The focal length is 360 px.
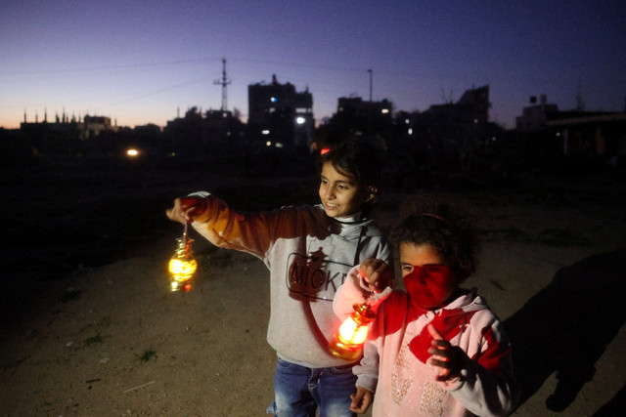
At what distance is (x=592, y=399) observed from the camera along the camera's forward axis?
323cm

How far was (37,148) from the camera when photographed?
3816 centimetres

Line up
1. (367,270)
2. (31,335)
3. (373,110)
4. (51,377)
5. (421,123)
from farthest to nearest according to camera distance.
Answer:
(373,110), (421,123), (31,335), (51,377), (367,270)

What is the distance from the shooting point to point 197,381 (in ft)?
11.7

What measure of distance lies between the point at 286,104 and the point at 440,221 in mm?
60532

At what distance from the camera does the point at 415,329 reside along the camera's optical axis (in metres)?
1.61

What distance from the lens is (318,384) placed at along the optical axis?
1947mm

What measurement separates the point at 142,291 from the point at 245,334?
216 cm

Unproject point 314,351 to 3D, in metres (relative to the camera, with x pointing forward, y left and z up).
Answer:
(1.86, -0.01, -0.73)

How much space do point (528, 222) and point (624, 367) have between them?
681 centimetres

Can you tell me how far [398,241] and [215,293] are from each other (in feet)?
14.0

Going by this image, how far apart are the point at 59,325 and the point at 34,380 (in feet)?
3.80

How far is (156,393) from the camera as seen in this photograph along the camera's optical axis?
3.40 metres

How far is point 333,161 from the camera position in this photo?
1.92 m

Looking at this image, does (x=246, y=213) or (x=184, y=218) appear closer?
(x=184, y=218)

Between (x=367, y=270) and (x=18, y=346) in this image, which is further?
(x=18, y=346)

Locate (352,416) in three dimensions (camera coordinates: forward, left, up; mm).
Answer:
(1945, -211, -1111)

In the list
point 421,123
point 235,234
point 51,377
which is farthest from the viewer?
point 421,123

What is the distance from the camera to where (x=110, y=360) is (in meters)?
3.88

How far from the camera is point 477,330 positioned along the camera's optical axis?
4.70 ft

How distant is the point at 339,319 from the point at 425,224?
0.67m

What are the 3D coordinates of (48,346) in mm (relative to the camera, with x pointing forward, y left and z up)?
(4195, 3044, -1587)
